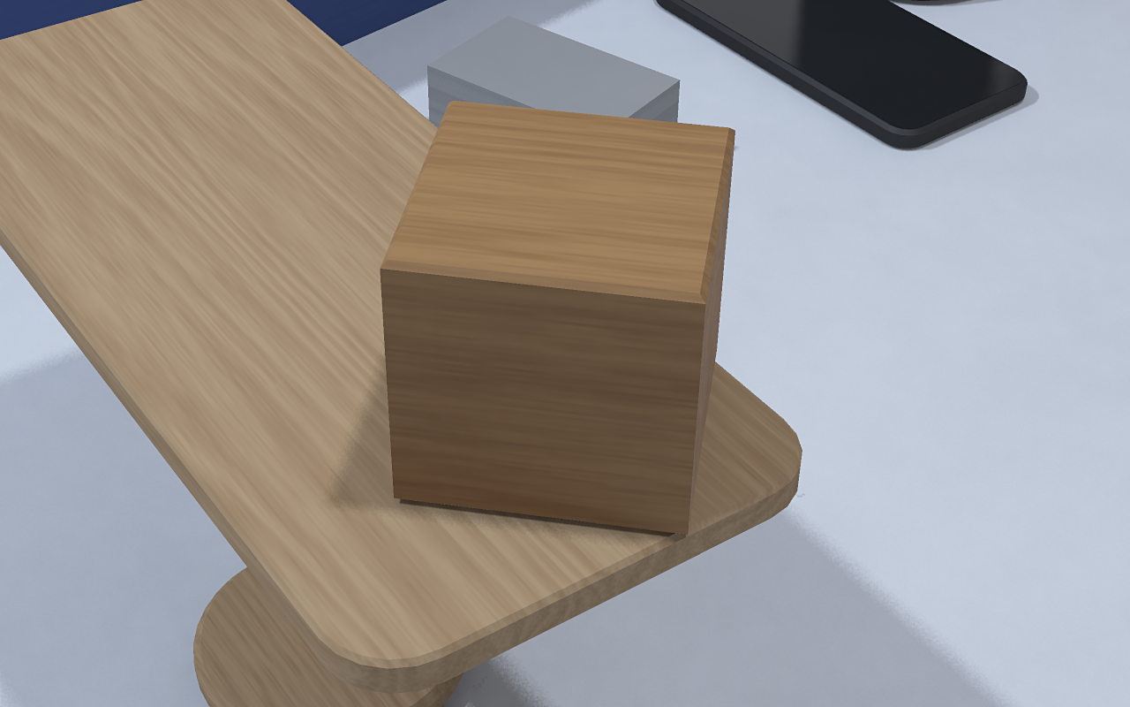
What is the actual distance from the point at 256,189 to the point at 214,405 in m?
0.072

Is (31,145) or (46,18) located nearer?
(31,145)

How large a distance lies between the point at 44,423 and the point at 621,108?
0.708 feet

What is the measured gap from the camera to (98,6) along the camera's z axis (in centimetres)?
61.1

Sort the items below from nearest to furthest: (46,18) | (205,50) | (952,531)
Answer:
(205,50) → (952,531) → (46,18)

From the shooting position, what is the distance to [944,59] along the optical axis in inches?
26.90

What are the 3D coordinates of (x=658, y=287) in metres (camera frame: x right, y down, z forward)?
(0.014, -0.010, 0.281)

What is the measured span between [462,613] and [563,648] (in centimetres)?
16.8

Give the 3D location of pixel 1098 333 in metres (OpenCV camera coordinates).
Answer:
(0.166, -0.006, 0.567)

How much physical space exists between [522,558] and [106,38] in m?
0.206

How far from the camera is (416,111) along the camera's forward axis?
420 millimetres

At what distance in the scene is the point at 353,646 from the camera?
291 millimetres

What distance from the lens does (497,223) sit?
0.294 m

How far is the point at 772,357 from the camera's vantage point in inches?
21.85

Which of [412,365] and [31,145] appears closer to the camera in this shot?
[412,365]

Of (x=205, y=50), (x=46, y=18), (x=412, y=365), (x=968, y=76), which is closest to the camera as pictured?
(x=412, y=365)

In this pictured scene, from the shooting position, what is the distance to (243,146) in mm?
408

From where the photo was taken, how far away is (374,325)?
35.7cm

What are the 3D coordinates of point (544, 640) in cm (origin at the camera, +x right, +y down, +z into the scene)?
(-0.5, 7.3, 46.3)

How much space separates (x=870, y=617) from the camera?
47.1 cm

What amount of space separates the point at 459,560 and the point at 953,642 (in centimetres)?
20.1

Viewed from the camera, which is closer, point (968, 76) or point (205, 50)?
point (205, 50)

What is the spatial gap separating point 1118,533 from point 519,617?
255 mm
